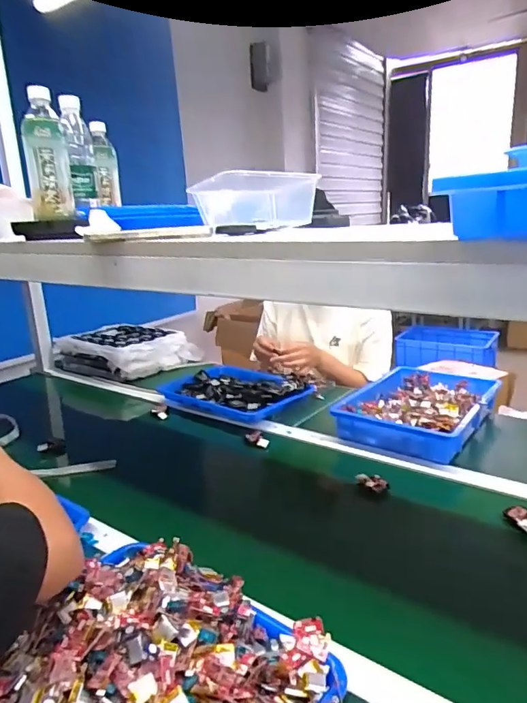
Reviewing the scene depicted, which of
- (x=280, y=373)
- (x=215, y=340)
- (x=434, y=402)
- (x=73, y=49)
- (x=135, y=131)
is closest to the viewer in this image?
(x=434, y=402)

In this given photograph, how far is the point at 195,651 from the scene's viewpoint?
0.438m

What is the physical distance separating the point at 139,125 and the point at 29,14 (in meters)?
0.673

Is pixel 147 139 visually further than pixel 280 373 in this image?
Yes

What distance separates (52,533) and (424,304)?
39.0 cm

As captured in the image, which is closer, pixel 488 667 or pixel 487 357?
pixel 488 667

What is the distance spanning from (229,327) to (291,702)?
2.135 m

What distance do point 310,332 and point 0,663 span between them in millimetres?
1026

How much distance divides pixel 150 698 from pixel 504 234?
43.8 centimetres

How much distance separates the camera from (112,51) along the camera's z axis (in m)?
1.812

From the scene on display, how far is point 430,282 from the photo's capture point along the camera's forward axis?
0.375 metres

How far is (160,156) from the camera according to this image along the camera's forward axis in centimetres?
216.3

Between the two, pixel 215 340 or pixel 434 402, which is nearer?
pixel 434 402

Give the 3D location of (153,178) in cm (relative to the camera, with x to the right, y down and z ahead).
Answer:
(-48.1, -75.8, 216.6)

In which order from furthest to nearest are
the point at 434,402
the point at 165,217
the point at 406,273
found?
the point at 434,402 > the point at 165,217 > the point at 406,273

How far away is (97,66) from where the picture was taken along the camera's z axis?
174.5 cm

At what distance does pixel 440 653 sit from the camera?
0.498 metres

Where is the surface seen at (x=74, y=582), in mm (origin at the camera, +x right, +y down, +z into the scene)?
(-193, 235, 505)

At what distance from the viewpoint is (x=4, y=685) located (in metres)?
0.441

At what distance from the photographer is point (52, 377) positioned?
1.381 m

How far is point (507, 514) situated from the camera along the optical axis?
2.287 feet

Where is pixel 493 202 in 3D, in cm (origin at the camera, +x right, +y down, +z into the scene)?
(14.8, -9.6, 31.8)

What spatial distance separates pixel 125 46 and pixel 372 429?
1784 mm
